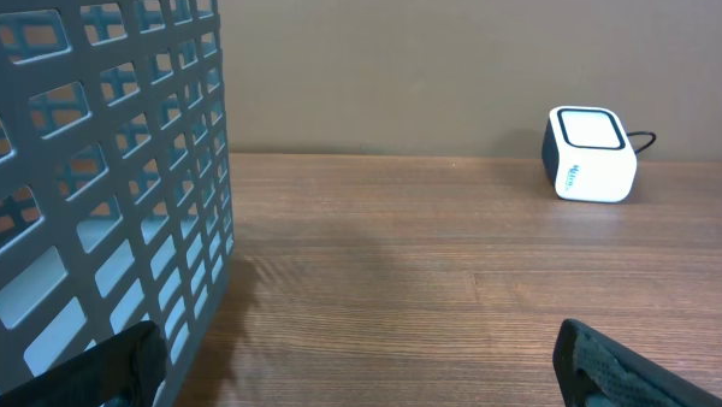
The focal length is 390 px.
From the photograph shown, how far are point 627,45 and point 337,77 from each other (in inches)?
16.23

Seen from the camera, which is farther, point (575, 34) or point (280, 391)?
point (575, 34)

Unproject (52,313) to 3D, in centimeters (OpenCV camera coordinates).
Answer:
(-10.3, 3.7, 12.9)

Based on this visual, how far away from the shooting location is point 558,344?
94 mm

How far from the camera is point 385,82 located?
0.588 m

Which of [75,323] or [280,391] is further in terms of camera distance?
[280,391]

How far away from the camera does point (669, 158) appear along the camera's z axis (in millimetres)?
615

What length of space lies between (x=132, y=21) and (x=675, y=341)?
0.418 meters

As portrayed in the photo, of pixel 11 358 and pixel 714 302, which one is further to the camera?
pixel 714 302

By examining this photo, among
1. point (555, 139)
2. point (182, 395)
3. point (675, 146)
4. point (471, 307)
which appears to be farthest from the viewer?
point (675, 146)

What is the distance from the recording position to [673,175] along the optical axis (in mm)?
557

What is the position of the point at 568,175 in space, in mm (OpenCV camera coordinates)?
(258, -35, 483)

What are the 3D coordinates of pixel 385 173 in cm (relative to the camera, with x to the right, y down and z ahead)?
(3.6, -4.3, 56.7)

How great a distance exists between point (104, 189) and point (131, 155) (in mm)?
24

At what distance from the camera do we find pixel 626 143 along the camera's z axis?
480 millimetres

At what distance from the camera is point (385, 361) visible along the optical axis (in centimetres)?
29.3

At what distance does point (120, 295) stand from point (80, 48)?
100mm

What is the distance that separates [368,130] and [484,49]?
20.6 cm

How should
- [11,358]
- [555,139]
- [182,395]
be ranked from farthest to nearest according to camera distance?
1. [555,139]
2. [182,395]
3. [11,358]

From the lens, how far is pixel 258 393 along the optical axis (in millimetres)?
271

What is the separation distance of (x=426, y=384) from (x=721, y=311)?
0.272m

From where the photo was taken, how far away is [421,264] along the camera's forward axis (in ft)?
1.289

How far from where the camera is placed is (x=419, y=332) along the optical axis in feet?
1.040
